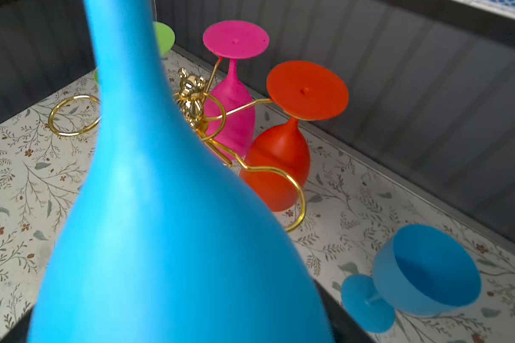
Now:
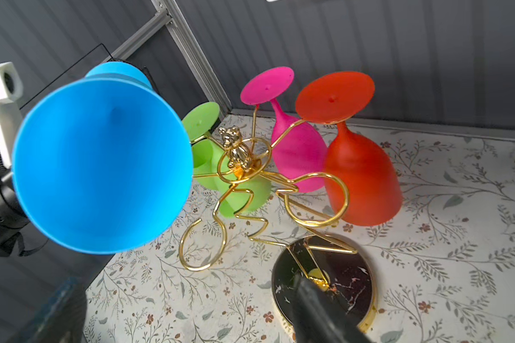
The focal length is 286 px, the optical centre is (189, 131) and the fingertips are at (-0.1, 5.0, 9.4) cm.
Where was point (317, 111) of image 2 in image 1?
[288, 98]
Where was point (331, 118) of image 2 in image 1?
[299, 113]
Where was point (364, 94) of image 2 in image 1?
[339, 102]
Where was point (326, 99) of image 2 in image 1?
[298, 89]
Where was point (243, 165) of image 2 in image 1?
[191, 123]
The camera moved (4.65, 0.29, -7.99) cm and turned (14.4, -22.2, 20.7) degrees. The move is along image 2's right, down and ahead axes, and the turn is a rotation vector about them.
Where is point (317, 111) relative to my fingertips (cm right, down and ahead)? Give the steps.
In image 1: (288, 98)
Lens distortion: small
With the camera's turn undone = (288, 98) rotated by (-14.4, 22.2, -20.7) degrees = (424, 107)
Shift in x = 424 − 317 = 107 px
Pixels from centre = 424 − 189 = 235 px
Depth = (focal length × move right − pixels from centre × move ahead) ÷ shift = (286 × 4.65 − 235 × (-7.99)) ÷ 107 = (1329.9 − (-1877.65)) ÷ 107 = 3207.55 ÷ 107 = 30.0 cm
Right of the camera ≈ 13.6 cm
Down from the camera ≈ -2.0 cm
From the fingertips = (right, down, depth) − fingertips = (13.6, -2.0, 30.0) − (-0.1, 5.0, 9.4) = (13.7, -7.0, 20.6) cm
Would the fingertips close on that exact spot? no
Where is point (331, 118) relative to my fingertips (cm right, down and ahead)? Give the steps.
In image 1: (299, 113)
Lens distortion: small
With the camera's turn undone = (299, 113) rotated by (-14.4, 22.2, -20.7) degrees = (450, 118)
Shift in x = 450 − 331 = 119 px
Pixels from centre = 450 − 189 = 261 px
Depth = (focal length × move right − pixels from centre × move ahead) ÷ shift = (286 × 4.65 − 261 × (-7.99)) ÷ 119 = (1329.9 − (-2085.39)) ÷ 119 = 3415.29 ÷ 119 = 28.7 cm
Right of the camera = (x − centre x) × depth ÷ focal length = (331 − 189) × 28.7 ÷ 286 = 14.2 cm
Down from the camera = (y − centre y) × depth ÷ focal length = (118 − 131) × 28.7 ÷ 286 = -1.3 cm
From the fingertips = (right, down, depth) − fingertips = (14.2, -1.3, 28.7) − (-0.1, 5.0, 9.4) = (14.3, -6.3, 19.3) cm
Would the fingertips close on that exact spot? no
